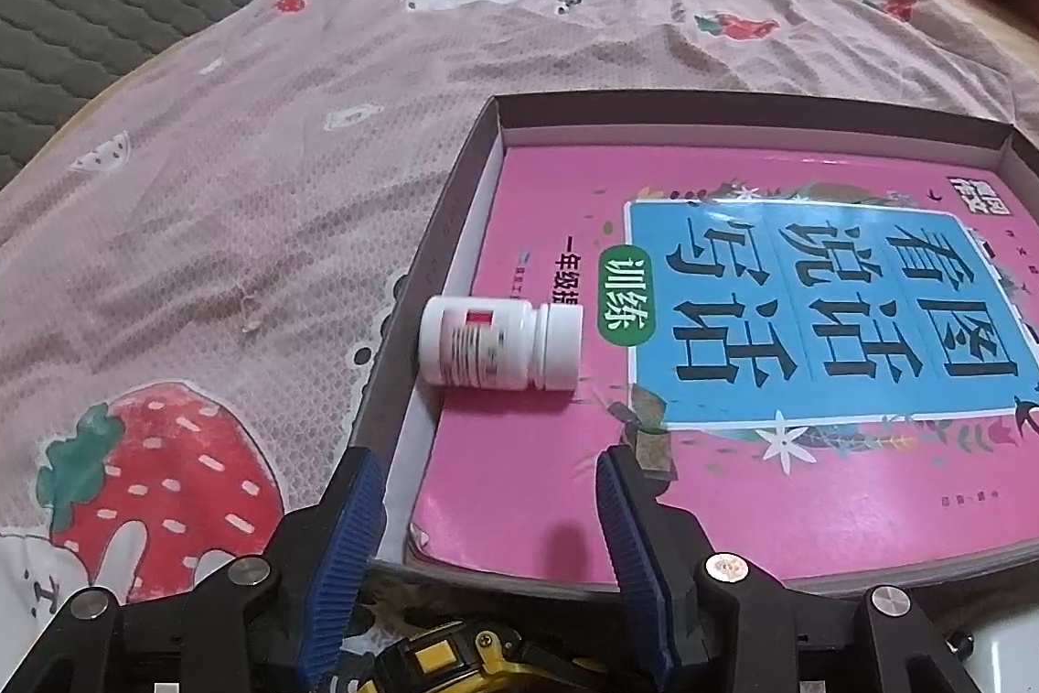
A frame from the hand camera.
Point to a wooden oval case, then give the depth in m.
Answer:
Not in the image.
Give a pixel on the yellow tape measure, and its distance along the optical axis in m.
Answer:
(442, 672), 0.092 meters
